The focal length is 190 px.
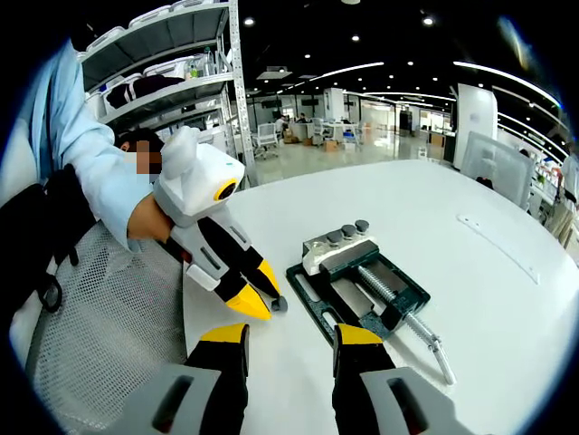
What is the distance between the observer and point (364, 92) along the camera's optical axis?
14.756 ft

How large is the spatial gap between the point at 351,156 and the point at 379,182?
3.498 meters

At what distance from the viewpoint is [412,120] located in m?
4.487

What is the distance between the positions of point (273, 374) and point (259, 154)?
176.53 inches

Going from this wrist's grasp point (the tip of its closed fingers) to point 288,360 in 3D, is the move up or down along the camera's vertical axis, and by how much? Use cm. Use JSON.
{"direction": "down", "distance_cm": 6.5}

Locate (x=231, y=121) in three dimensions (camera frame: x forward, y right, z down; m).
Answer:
(1.171, -0.443, -0.790)

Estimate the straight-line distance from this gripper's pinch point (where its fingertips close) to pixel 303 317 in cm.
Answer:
8.2

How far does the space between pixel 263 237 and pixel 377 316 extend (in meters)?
0.233

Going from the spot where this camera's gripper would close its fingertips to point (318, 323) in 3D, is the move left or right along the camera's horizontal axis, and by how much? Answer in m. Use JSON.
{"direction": "right", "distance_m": 0.025}

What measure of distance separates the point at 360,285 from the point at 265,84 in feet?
19.808

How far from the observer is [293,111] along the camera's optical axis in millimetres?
5036

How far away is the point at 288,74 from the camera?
3.795 m

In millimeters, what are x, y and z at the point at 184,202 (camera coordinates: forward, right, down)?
(138, -89, -23)

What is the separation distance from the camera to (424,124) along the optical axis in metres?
4.225

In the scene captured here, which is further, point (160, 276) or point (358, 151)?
point (358, 151)

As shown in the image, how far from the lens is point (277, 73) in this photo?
11.966ft

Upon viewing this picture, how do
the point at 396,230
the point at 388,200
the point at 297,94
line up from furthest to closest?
the point at 297,94 > the point at 388,200 > the point at 396,230

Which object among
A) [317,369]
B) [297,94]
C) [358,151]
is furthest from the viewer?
[297,94]

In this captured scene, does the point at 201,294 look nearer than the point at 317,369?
No

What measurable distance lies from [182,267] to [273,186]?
357 millimetres

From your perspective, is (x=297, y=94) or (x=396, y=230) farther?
(x=297, y=94)

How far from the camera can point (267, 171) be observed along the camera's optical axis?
10.622 feet

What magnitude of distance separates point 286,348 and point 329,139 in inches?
183.99

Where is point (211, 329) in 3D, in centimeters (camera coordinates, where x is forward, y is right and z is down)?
(18.9, -9.5, 11.6)

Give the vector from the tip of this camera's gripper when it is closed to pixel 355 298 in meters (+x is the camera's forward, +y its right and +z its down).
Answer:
(0.059, 0.063, 0.009)

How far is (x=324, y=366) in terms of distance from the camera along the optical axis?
14.8 centimetres

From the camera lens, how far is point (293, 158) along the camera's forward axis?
382.7cm
